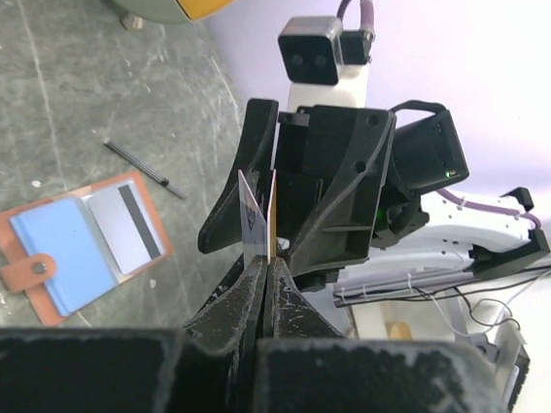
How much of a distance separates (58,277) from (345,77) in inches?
11.41

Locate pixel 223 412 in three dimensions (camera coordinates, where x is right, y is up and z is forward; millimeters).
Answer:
(-8, -32, 58)

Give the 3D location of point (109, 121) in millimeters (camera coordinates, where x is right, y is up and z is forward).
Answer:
(-192, 98, 447)

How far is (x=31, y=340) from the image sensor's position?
34 millimetres

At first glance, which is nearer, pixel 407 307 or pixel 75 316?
pixel 75 316

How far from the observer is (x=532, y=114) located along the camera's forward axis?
65.1cm

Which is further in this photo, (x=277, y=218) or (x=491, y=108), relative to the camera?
(x=491, y=108)

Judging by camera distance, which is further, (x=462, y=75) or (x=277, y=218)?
(x=462, y=75)

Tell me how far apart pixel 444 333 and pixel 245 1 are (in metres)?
1.02

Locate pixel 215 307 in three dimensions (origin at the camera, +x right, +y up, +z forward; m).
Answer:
(-0.014, -0.024, 0.091)

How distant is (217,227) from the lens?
0.753 ft

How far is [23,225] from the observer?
1.051 ft

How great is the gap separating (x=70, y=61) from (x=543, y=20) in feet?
2.25

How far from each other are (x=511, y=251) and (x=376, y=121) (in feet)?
1.21

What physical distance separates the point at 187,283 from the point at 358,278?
513 mm

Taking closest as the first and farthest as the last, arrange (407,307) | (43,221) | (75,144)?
(43,221) < (75,144) < (407,307)

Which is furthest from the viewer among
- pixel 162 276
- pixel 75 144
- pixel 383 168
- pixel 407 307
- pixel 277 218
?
pixel 407 307

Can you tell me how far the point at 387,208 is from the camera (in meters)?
0.36

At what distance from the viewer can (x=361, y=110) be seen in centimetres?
24.4

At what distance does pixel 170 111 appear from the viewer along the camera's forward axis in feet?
1.82

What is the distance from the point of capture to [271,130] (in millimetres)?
267

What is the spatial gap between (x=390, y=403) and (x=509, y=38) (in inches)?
29.88

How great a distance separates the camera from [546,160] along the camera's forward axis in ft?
2.20
